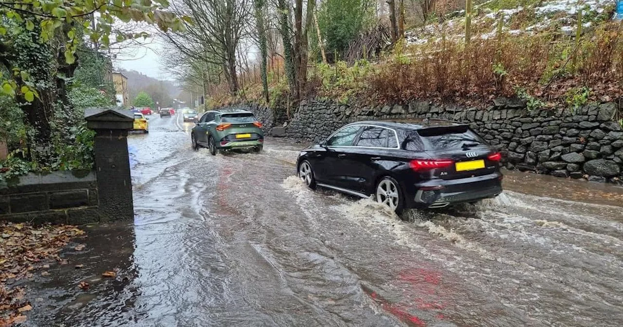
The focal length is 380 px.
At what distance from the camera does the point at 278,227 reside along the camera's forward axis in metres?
5.72

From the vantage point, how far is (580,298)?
3445 millimetres

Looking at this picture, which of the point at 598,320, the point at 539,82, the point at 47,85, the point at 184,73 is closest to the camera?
the point at 598,320

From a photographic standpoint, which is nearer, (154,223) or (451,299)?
(451,299)

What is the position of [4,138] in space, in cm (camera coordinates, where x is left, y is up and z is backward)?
(520, 42, -641)

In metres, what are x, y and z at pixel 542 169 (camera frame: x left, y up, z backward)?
(-5.45, -0.14, -8.95)

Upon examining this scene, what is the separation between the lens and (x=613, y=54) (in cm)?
814

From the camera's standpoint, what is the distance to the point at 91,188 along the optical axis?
5598 mm

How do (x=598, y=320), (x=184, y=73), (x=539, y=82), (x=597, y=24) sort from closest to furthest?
1. (x=598, y=320)
2. (x=539, y=82)
3. (x=597, y=24)
4. (x=184, y=73)

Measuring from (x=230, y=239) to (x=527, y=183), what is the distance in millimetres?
6556

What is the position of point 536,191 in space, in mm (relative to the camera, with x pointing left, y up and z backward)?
(-4427, -561, -7469)

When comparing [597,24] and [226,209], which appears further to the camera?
[597,24]

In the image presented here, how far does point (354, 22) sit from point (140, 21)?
1974cm

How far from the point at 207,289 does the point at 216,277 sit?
10.8 inches

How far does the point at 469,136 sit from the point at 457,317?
3439mm

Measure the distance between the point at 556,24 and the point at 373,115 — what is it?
7.06 meters

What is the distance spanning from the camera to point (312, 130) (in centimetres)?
1822

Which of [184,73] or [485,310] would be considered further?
[184,73]

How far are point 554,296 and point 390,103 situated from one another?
10.4 metres

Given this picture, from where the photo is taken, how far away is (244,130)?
13.9 metres

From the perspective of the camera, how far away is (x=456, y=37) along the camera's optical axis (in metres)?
12.6

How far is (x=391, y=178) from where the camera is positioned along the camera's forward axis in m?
5.91

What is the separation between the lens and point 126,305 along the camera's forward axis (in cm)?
348
